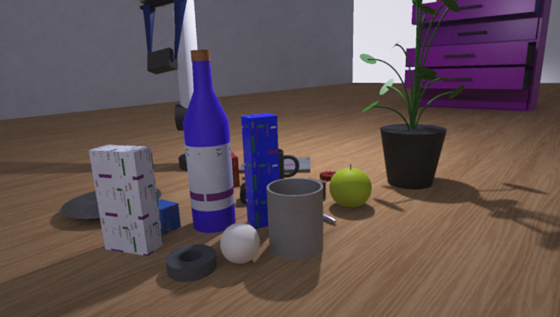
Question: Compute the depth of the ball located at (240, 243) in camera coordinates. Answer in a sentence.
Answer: It's 49.0 cm away.

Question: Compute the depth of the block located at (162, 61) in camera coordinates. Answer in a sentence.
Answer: It's 67.9 cm away.

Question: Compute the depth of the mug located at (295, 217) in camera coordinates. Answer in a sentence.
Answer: It's 50.7 cm away.

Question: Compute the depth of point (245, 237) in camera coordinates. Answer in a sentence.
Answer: It's 49.4 cm away.

